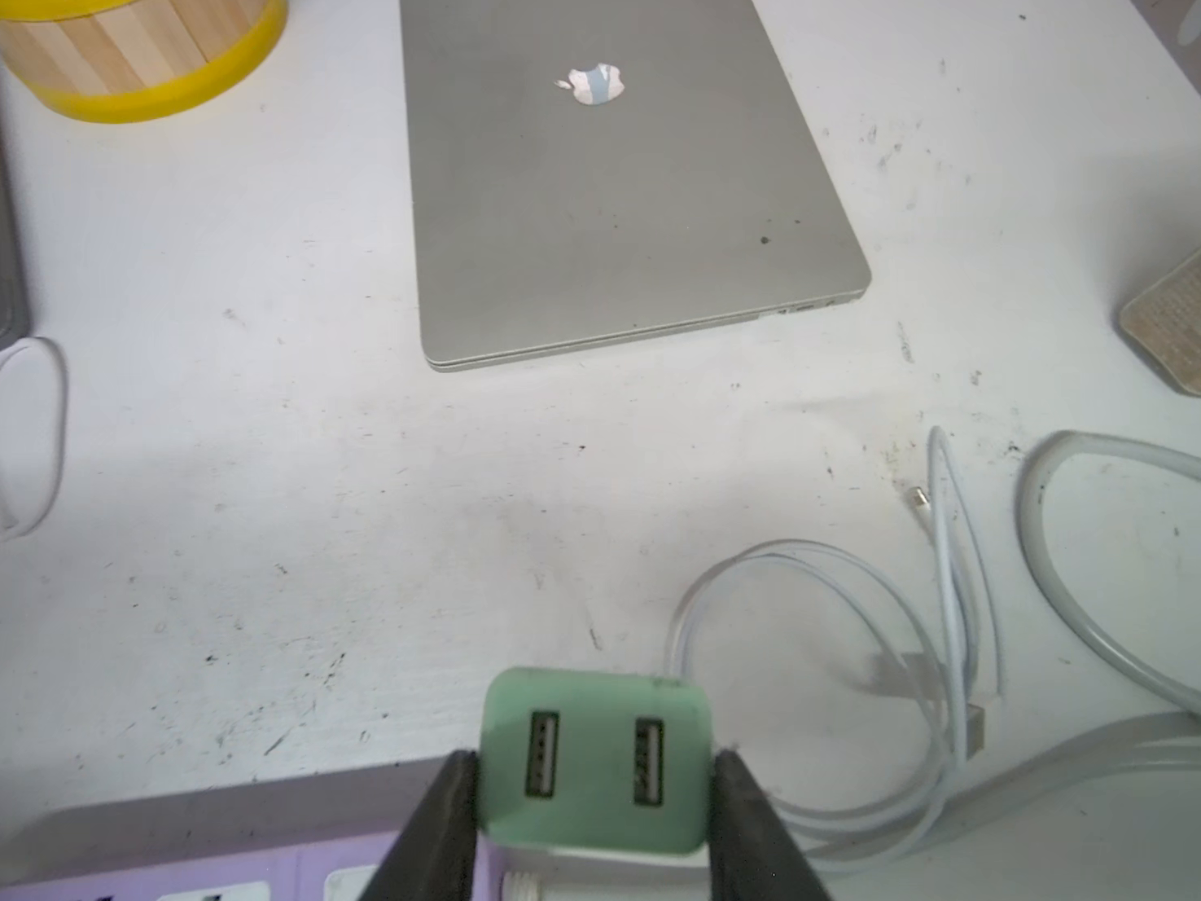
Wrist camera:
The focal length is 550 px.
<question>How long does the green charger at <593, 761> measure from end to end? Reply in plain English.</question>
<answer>Based on the photo, the length of the green charger at <593, 761> is estimated at 3.9cm.</answer>
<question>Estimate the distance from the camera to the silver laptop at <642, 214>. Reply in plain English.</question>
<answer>The silver laptop at <642, 214> has a depth from the camera of 28.0cm.</answer>
